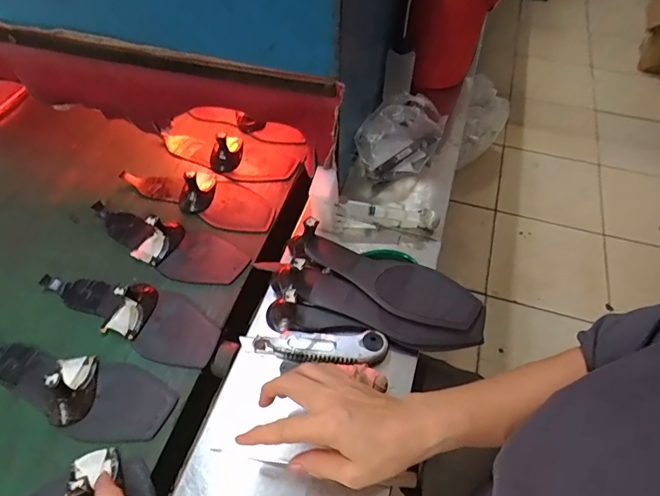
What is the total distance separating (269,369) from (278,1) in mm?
387

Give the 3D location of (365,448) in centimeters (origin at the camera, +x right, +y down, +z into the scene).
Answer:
(2.8, 16.2, 34.9)

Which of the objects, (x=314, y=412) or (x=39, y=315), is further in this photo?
(x=39, y=315)

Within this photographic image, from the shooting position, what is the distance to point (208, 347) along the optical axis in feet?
1.69

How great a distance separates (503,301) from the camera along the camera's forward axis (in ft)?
4.93

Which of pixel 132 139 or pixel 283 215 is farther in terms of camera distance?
pixel 283 215

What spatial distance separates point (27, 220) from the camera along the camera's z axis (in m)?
0.65

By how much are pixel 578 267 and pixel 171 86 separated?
157.1 cm

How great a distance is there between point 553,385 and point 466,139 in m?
1.39

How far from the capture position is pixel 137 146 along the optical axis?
0.71 meters

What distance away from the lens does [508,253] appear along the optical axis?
1.62 metres

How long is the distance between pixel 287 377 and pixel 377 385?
106 mm

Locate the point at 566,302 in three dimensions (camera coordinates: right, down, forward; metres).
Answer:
(0.820, 0.190, 1.498)

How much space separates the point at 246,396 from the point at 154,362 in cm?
12.8

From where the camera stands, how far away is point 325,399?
37.2 centimetres

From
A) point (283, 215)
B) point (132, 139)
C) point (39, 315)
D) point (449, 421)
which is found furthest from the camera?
point (283, 215)

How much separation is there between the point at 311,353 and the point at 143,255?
0.28m

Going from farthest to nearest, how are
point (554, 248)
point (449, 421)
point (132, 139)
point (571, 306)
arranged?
point (554, 248) > point (571, 306) > point (132, 139) > point (449, 421)

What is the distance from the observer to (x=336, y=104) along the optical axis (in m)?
0.51

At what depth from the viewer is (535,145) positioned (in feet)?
6.59

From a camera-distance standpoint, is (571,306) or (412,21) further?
(571,306)

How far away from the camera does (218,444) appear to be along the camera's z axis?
0.44m

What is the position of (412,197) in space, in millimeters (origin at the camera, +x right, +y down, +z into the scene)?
(122, -74, 640)
